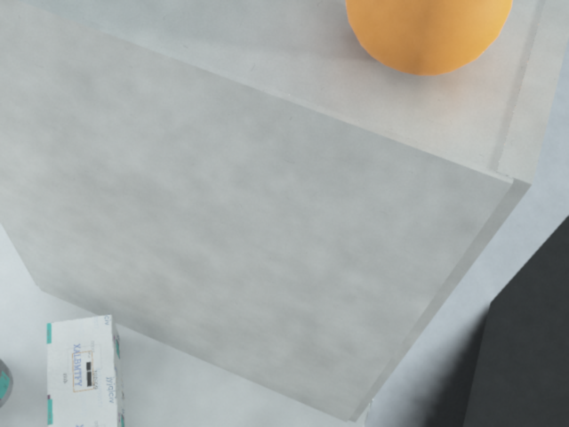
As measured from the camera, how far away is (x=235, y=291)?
55.5 centimetres

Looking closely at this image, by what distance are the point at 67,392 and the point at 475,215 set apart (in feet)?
1.55

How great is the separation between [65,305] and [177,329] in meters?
0.16

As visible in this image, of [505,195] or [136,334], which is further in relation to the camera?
[136,334]

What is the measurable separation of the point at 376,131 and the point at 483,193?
0.06m

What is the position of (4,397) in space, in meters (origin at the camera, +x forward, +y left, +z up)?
(0.701, 0.297, -0.194)

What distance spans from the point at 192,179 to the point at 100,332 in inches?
12.67

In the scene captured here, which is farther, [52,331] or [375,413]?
[375,413]

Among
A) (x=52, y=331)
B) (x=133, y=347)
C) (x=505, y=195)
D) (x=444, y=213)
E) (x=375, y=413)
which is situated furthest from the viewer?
(x=375, y=413)

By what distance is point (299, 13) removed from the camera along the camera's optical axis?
364mm

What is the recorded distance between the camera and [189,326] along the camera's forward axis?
675 millimetres

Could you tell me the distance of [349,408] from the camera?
68.7 centimetres

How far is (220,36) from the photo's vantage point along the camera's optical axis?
35.0cm

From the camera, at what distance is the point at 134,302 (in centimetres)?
68.1

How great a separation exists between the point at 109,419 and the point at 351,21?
478mm

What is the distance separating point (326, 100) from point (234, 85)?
4.8 centimetres

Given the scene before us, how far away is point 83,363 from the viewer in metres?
0.67

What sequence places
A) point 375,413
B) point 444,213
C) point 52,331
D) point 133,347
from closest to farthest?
point 444,213 < point 52,331 < point 133,347 < point 375,413

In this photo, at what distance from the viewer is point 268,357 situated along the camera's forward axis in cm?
65.5

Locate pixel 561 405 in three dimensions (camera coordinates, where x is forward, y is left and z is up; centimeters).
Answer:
(111.9, -46.9, -32.4)

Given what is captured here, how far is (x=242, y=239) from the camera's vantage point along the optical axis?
1.554 feet

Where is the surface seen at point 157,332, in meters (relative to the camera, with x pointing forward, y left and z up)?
(0.732, 0.140, -0.131)

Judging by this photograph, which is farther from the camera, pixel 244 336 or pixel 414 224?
pixel 244 336
